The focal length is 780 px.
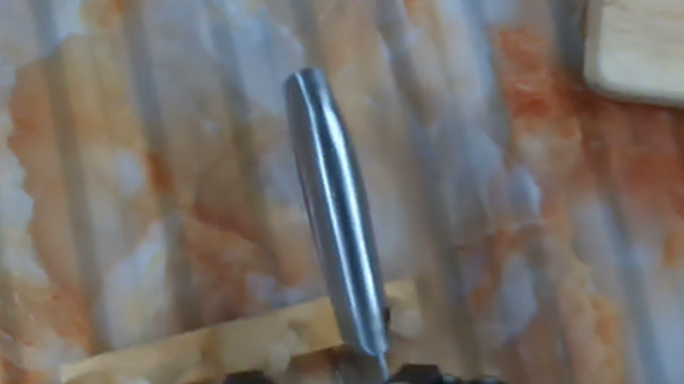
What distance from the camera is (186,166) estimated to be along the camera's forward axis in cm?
36.2

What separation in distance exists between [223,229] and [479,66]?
143 millimetres

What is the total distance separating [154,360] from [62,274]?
5.8cm

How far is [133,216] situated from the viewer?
35.9 centimetres

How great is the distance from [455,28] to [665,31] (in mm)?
94

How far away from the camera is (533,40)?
0.37 m

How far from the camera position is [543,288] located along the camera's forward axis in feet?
1.18

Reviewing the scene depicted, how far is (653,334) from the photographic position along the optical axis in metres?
0.36

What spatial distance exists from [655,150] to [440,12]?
0.392 ft

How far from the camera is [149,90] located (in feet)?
1.20

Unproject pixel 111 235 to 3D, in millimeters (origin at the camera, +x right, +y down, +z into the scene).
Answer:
(-106, 20, 358)

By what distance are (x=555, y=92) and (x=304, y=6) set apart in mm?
126

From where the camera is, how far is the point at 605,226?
1.185 ft

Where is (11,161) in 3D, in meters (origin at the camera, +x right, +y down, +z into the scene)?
(-0.153, -0.014, 0.361)

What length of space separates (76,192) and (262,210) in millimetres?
86

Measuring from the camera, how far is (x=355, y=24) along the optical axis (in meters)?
0.37

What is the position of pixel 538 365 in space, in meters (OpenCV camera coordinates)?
(0.089, 0.079, 0.355)

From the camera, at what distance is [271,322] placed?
13.98 inches
